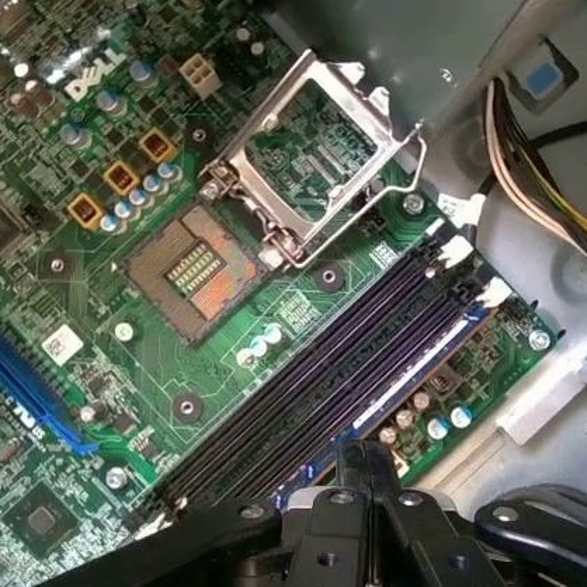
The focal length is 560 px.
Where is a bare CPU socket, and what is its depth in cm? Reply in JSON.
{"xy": [194, 268], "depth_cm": 21.5}
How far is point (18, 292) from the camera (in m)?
0.215
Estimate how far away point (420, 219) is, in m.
0.216
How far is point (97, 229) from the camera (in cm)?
21.5
